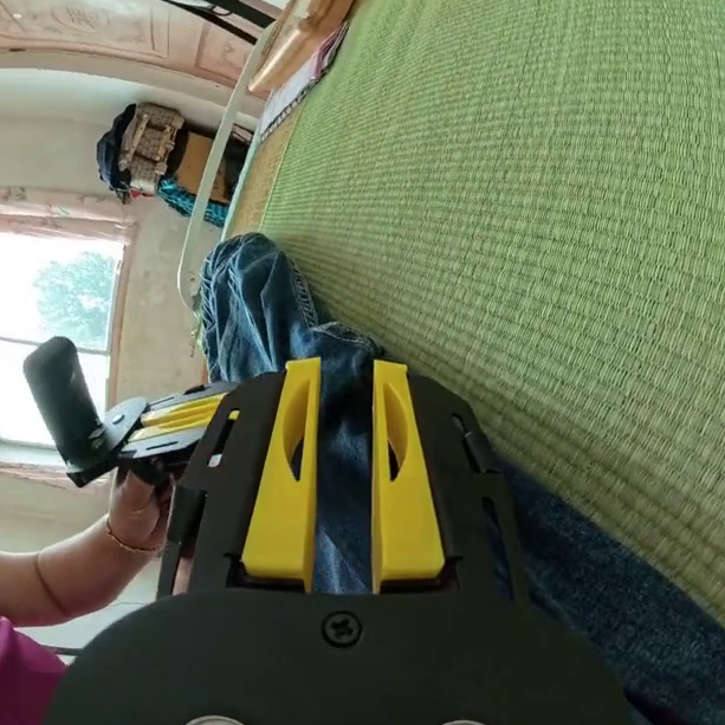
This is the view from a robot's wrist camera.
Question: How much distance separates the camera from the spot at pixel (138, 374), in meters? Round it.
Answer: 3.17 meters.

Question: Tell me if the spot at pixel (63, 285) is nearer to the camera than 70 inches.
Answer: No.

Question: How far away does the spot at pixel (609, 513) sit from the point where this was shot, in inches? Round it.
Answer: 5 inches.

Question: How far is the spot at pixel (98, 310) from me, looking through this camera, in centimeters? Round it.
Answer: 280 centimeters.

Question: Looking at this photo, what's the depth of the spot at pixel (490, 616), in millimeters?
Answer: 45 millimeters.

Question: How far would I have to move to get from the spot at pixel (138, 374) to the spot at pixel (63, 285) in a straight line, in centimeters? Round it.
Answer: 129 centimeters.

